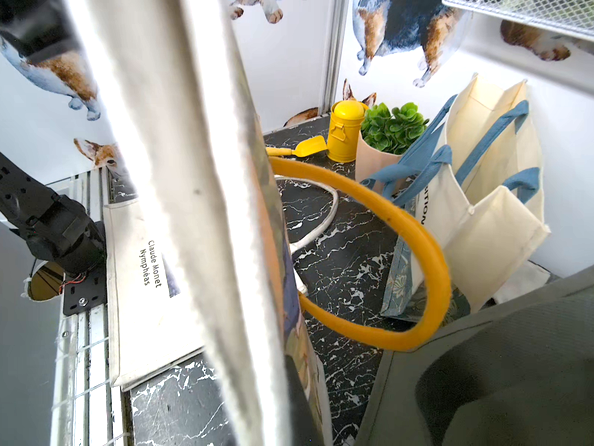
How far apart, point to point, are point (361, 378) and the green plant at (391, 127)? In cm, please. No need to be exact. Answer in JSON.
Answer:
{"estimate_cm": 41}
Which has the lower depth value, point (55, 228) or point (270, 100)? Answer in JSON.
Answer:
{"estimate": "point (55, 228)"}
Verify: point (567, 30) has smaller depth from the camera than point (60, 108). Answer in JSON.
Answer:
{"estimate": true}
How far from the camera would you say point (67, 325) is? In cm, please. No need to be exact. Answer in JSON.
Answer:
{"estimate_cm": 40}
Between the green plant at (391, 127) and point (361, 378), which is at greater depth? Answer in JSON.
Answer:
{"estimate": "green plant at (391, 127)"}
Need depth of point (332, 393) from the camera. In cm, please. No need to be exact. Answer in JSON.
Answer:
{"estimate_cm": 35}
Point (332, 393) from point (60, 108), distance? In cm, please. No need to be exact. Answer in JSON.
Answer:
{"estimate_cm": 78}
